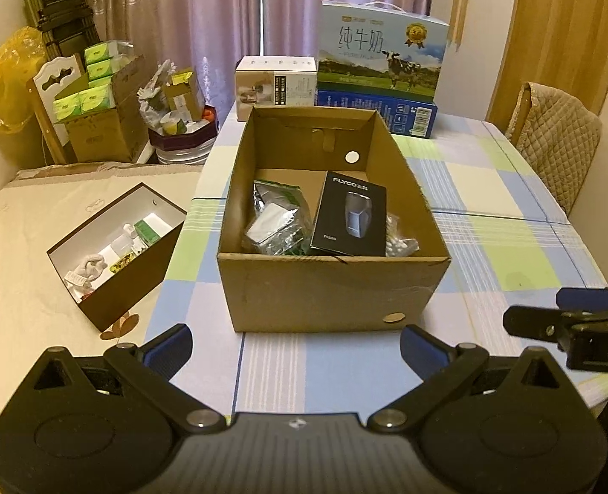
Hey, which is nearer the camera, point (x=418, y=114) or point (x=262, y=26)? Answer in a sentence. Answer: Point (x=418, y=114) sits closer.
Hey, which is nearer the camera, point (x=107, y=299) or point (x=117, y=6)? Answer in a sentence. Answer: Point (x=107, y=299) sits closer.
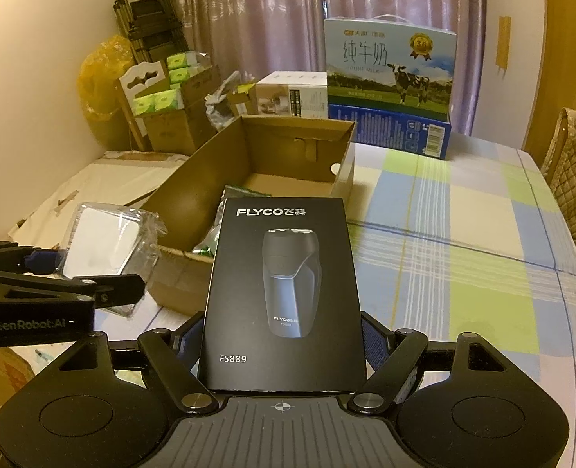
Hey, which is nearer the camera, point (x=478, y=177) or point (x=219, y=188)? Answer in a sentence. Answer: Point (x=219, y=188) sits closer.
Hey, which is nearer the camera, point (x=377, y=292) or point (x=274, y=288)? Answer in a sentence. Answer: Point (x=274, y=288) sits closer.
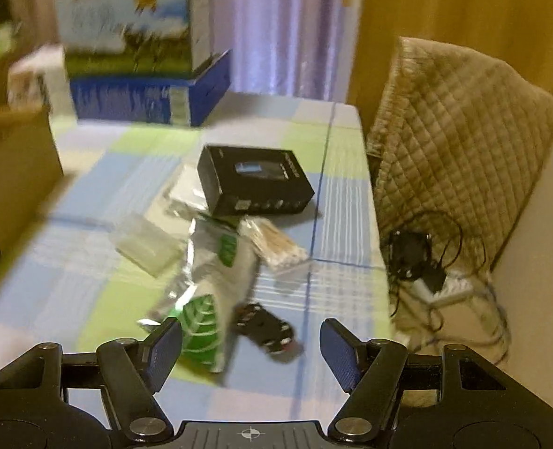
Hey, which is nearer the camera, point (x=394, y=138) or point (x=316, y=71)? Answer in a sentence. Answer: Point (x=394, y=138) sits closer.
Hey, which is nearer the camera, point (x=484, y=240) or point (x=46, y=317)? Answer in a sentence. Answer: Point (x=46, y=317) sits closer.
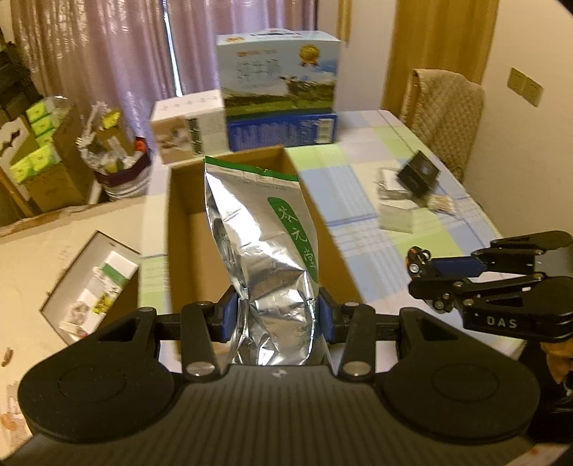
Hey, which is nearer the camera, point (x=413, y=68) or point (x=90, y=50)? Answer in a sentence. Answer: Point (x=413, y=68) sits closer.
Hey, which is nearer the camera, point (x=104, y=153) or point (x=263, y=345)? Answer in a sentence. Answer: Point (x=263, y=345) sits closer.
